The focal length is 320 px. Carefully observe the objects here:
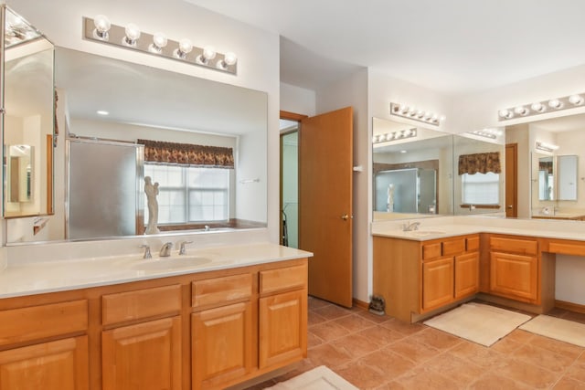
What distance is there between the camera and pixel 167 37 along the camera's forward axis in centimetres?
217

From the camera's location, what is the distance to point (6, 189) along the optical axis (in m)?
1.52

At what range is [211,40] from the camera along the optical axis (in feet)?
7.72

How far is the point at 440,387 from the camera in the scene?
202 cm

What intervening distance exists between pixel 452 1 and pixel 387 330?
105 inches

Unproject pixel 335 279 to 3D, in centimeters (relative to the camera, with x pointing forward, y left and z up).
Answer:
(353, -48, -94)

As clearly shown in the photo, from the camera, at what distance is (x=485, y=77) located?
3.64 m

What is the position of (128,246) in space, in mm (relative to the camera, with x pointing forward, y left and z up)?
(2035, 1054, -329)

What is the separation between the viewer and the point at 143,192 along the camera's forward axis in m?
2.11

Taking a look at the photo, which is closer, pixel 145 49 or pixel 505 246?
pixel 145 49

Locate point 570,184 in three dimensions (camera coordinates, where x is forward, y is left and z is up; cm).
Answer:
(330, -290, 10)

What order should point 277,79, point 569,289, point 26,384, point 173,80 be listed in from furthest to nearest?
point 569,289
point 277,79
point 173,80
point 26,384

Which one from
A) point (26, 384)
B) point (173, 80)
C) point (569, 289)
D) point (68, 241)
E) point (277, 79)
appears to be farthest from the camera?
point (569, 289)

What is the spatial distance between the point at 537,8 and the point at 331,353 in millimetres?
2982

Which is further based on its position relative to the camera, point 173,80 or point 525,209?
point 525,209

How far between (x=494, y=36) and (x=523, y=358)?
261cm

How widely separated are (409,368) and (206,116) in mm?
2324

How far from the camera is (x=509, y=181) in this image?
12.3ft

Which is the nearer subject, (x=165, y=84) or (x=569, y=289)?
(x=165, y=84)

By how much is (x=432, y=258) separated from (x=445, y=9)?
2.10m

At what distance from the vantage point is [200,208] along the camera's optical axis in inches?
91.3

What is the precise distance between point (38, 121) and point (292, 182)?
3.56 metres

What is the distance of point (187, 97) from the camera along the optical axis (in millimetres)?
2260
